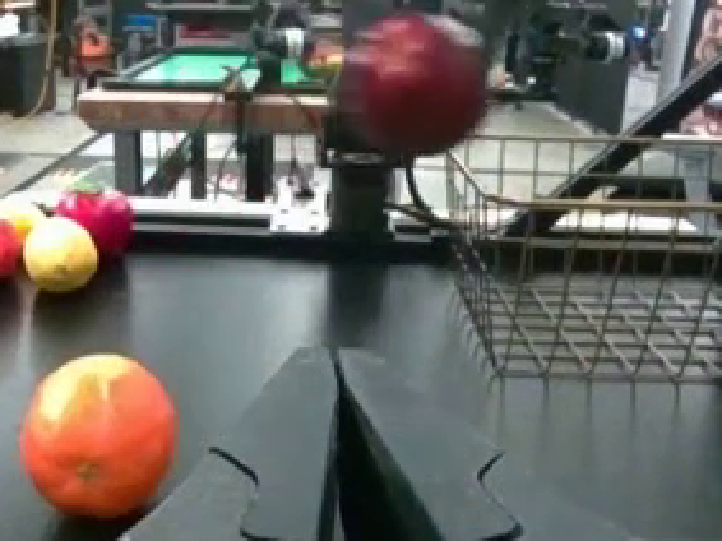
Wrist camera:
> Please report the distance between the lens and the yellow fruit @ (59,251). Tell me briefly.
Depth: 65.0 cm.
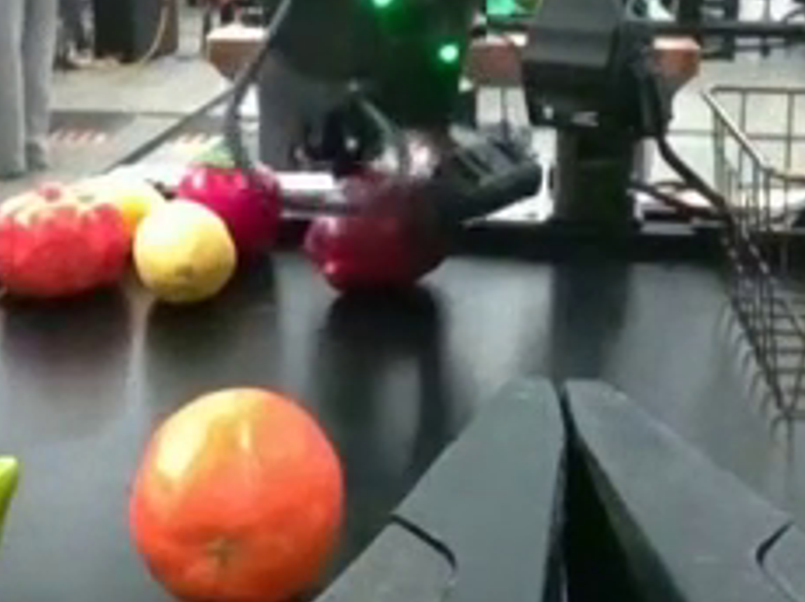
> Please report the distance between the lens and the yellow fruit @ (183,243). Tell me briefly.
Depth: 65.1 cm.
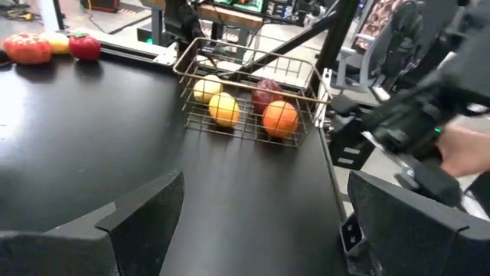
> Please report the distance between the lens and the orange-yellow fruit @ (279,117). Tell me briefly.
Depth: 47.9 cm.
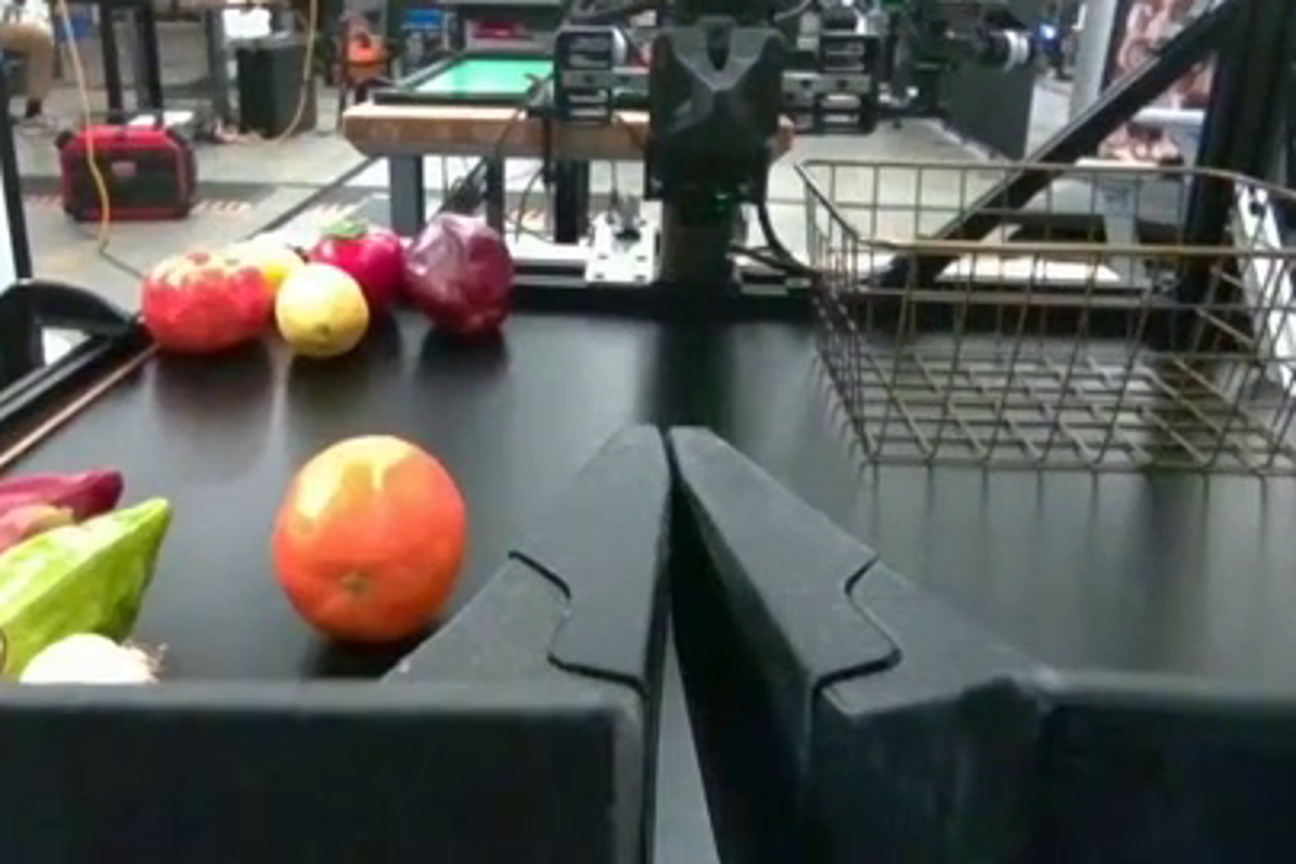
> Please report the distance between the lens and the yellow fruit @ (321,305). Tell me briefly.
Depth: 65.0 cm.
